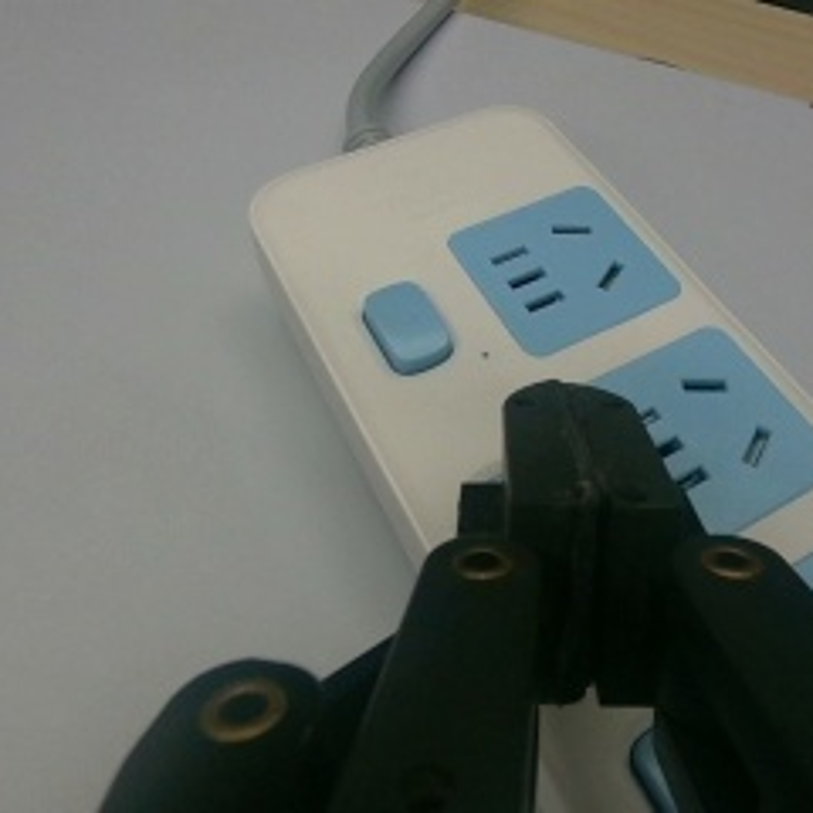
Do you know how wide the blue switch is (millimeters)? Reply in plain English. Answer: About 12 mm across.
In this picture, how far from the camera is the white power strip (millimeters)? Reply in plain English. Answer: Approximately 131 mm.
